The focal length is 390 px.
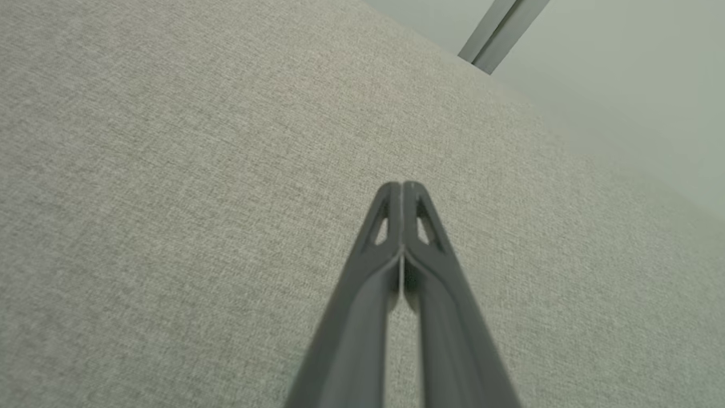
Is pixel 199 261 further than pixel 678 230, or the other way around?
pixel 678 230

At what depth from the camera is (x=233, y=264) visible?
0.166m

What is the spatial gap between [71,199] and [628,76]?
840 mm

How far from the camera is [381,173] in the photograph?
0.229 metres

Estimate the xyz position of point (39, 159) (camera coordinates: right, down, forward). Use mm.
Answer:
(-127, -18, 157)

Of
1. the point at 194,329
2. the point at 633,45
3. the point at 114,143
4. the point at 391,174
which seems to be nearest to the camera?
the point at 194,329

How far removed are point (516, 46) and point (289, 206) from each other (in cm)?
65.1

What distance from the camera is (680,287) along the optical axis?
294 mm

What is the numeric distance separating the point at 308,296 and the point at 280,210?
43 millimetres

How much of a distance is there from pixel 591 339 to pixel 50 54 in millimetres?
323

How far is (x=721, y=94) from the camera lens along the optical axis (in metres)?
0.664

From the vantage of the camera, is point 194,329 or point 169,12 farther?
point 169,12

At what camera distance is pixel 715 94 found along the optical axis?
0.666 metres

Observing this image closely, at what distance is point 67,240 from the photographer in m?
0.146

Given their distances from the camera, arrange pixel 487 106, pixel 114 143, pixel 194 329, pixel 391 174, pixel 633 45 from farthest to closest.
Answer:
1. pixel 633 45
2. pixel 487 106
3. pixel 391 174
4. pixel 114 143
5. pixel 194 329

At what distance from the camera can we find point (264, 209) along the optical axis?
185 millimetres

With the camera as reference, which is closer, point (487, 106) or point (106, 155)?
point (106, 155)

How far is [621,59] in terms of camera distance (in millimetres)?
654

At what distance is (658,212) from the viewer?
0.370m

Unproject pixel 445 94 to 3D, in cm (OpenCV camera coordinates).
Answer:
(7.3, -9.4, 32.3)

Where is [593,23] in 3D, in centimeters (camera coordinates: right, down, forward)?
(40.4, -31.5, 62.1)

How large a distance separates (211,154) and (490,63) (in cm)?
65.6
